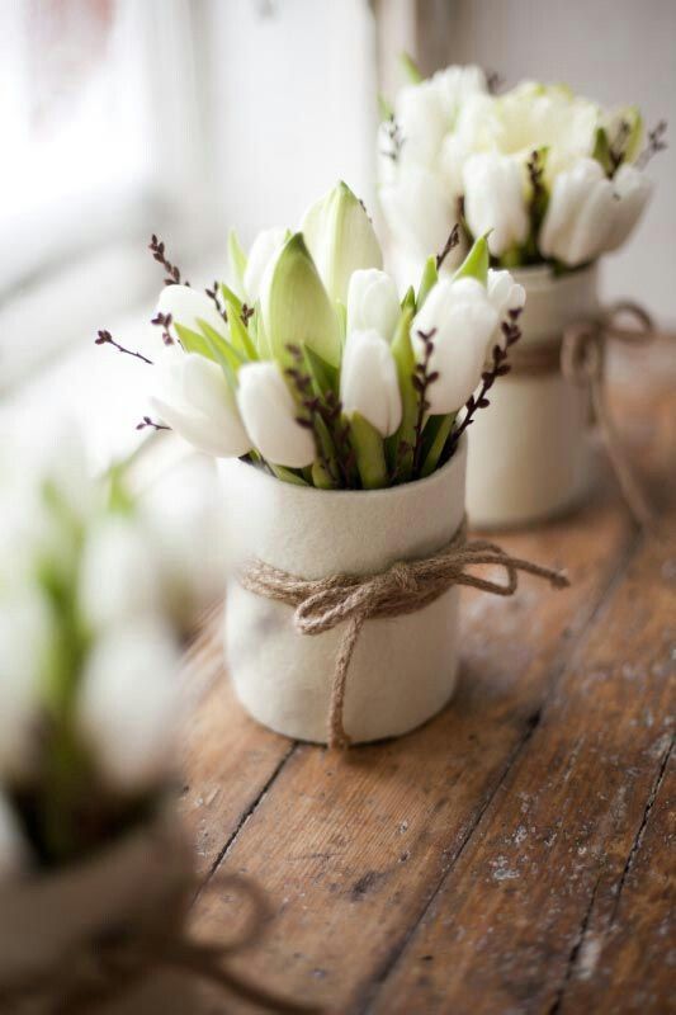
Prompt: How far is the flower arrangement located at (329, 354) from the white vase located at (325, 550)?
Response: approx. 0.085 m

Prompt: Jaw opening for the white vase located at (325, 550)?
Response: approx. 0.102 m

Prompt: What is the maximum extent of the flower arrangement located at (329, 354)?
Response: approx. 0.171 m

